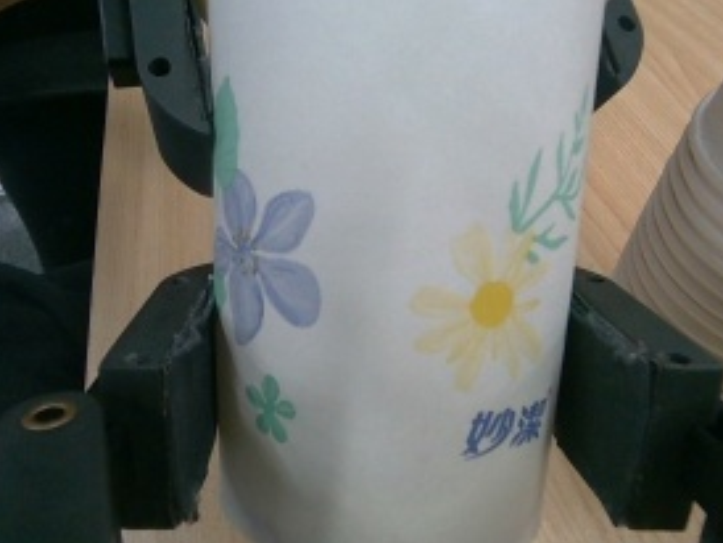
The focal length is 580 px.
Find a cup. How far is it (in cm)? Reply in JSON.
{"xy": [389, 193], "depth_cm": 6.8}
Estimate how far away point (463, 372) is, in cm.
7.3
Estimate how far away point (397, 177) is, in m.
0.07
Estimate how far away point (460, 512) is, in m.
0.08
